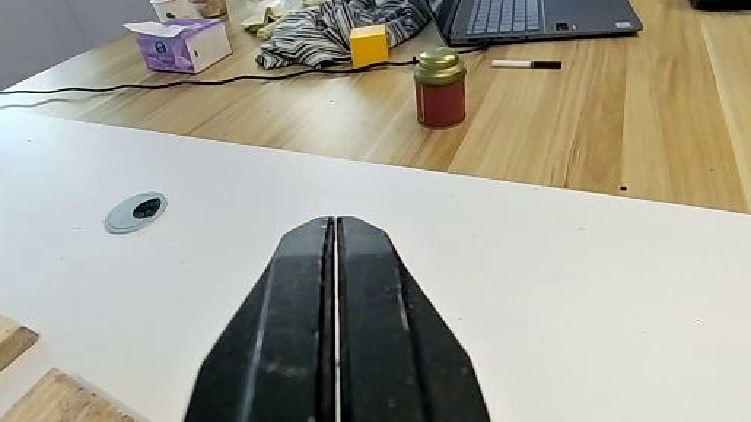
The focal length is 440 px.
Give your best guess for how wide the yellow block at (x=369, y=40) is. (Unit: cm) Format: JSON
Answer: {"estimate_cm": 5.3}
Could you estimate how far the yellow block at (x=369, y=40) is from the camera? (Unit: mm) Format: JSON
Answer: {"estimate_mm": 618}
